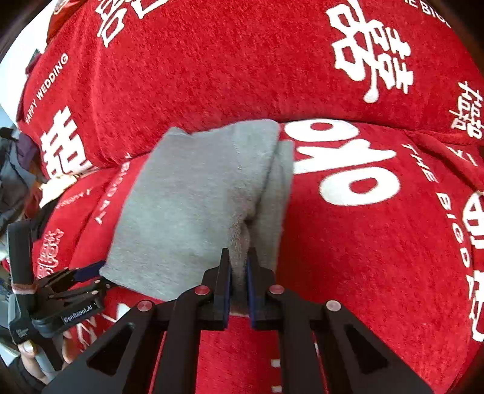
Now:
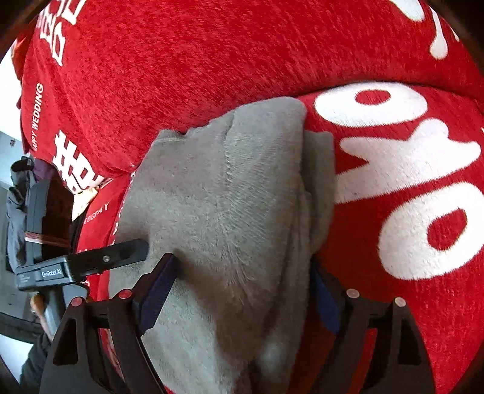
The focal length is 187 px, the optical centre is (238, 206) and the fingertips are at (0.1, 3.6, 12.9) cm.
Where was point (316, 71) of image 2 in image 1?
[289, 108]
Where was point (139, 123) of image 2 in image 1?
[159, 117]
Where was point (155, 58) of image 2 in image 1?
[196, 75]
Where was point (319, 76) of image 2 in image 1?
[290, 111]
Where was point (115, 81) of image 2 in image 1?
[157, 79]
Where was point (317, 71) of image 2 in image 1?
[290, 108]
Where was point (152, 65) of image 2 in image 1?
[192, 79]
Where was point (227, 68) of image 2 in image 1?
[238, 96]
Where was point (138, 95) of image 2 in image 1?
[172, 96]
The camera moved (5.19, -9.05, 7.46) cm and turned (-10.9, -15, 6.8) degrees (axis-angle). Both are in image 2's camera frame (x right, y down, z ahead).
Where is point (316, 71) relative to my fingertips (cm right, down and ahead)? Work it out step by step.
Match in image 1: (289, 108)
Lens distortion: too large to triangulate
Estimated depth ~ 12.9 cm
Right of the camera ~ 7.2 cm
Down from the camera ~ -12.5 cm
From the fingertips = (right, down, depth) - fingertips = (7.2, -12.5, 12.9) - (0.1, 3.6, 12.9) = (7.1, -16.1, 0.0) cm
Would the fingertips close on that exact spot? no
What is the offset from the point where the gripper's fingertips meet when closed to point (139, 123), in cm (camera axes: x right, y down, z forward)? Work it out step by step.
Match in image 1: (159, 117)
Lens distortion: noticeable, but triangulation still works here
With the camera's turn undone = (159, 117) rotated by (10.9, 15, -6.8) degrees = (195, 86)
Disparity in x = 195 - 139 = 56 px
Pixels from centre = 195 - 238 = -43 px
Depth = (focal length * move right - pixels from centre * move ahead) / disparity = (187 * 5.19 - (-43) * 7.46) / 56 = (970.53 - (-320.78)) / 56 = 1291.31 / 56 = 23.1 cm
Right of the camera ~ -14.7 cm
Down from the camera ~ -12.3 cm
From the fingertips = (right, down, depth) - fingertips = (-14.7, -12.3, 23.1) - (0.1, 3.6, 12.9) = (-14.8, -15.9, 10.2) cm
Would the fingertips close on that exact spot? no
